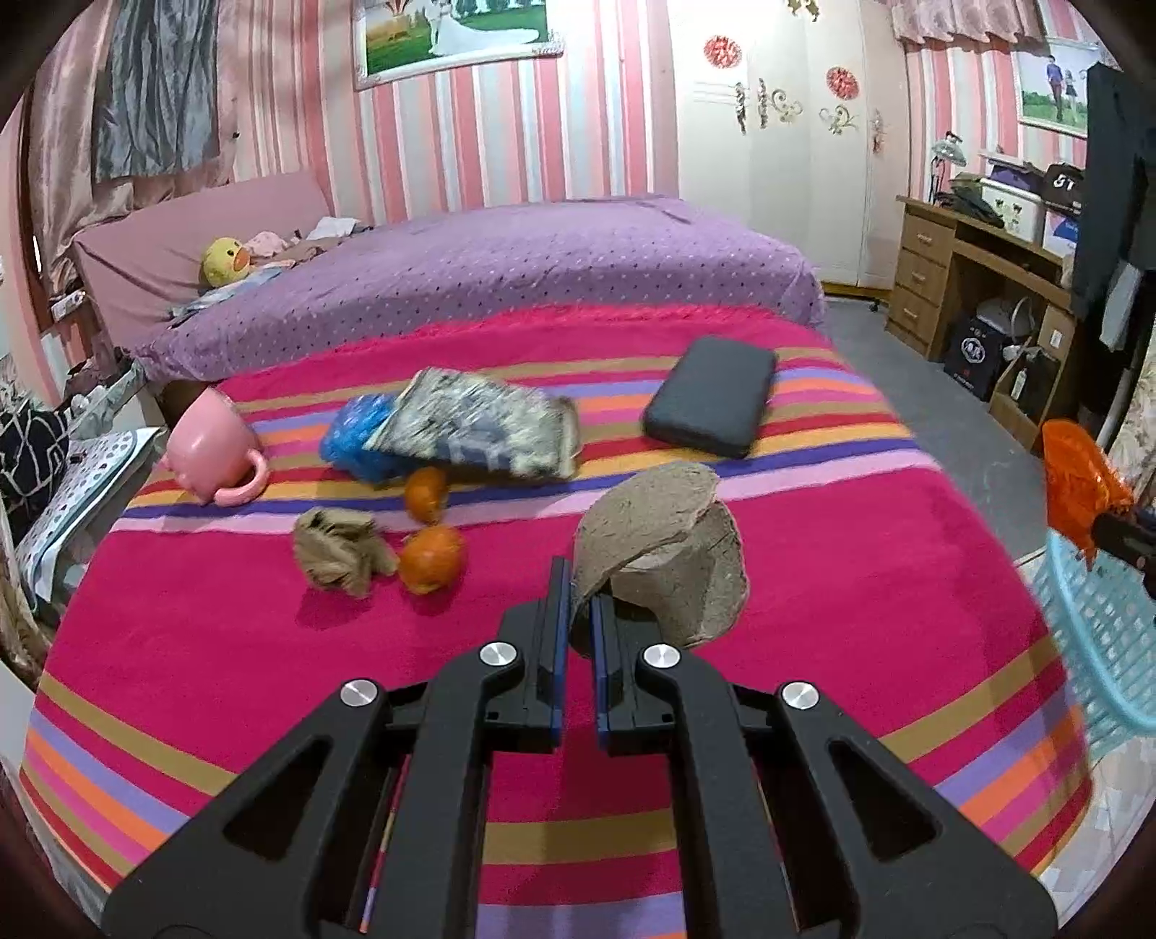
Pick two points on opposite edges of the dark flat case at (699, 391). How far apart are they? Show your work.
Physical size ≈ 8.0 cm
Opposite edges: (663, 381), (766, 410)
Size in the image = √((766 − 663)² + (410 − 381)²) = 107 px
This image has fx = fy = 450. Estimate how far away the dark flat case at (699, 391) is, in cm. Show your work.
Distance = focal length × physical size ÷ size in the image = 450 × 8.0 ÷ 107 = 33.6 cm
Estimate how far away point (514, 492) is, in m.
0.268
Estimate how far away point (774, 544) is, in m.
0.222
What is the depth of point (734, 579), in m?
0.118
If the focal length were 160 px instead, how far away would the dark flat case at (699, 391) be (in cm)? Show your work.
Distance = focal length × physical size ÷ size in the image = 160 × 8.0 ÷ 107 = 12.0 cm
